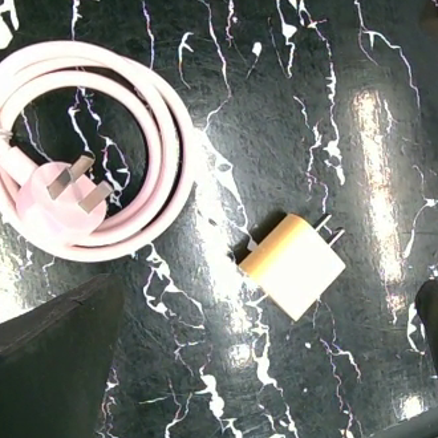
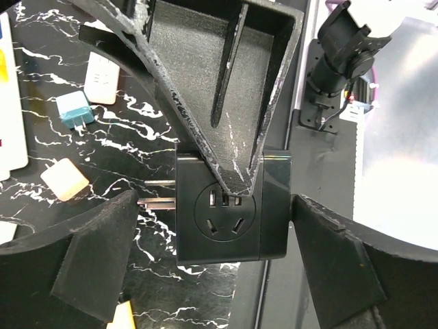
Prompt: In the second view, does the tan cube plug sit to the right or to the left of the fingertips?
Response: left

